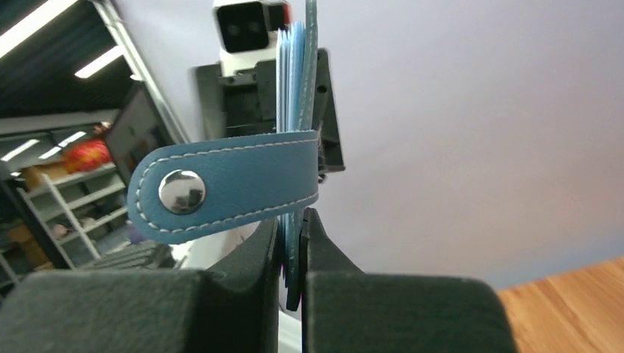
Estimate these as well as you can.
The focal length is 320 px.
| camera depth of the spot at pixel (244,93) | 273 mm. |
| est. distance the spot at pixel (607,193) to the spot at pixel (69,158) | 4828 mm. |
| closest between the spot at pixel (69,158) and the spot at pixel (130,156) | The spot at pixel (130,156). |
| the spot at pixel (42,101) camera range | 3647 mm. |
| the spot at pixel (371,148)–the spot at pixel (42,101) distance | 4480 mm. |
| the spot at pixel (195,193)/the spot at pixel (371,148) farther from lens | The spot at pixel (371,148). |
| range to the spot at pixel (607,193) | 622 mm. |
